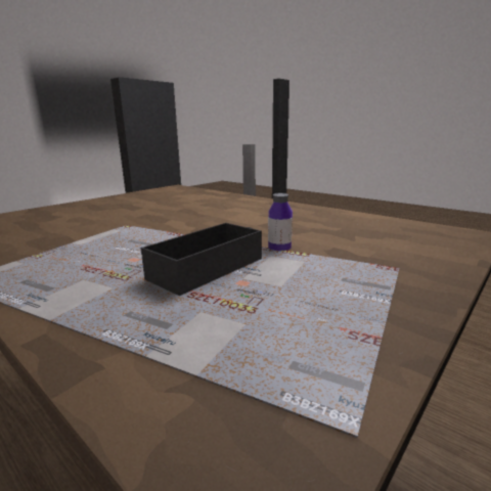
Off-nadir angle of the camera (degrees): 71°
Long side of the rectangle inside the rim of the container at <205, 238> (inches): 7.5 in
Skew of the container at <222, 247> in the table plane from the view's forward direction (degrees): 42°
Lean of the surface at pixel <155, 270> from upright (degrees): 0°
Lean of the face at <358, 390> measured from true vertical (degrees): 90°
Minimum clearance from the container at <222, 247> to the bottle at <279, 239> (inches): 2.1 in
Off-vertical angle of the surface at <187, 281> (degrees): 0°
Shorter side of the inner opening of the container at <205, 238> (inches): 3.4 in
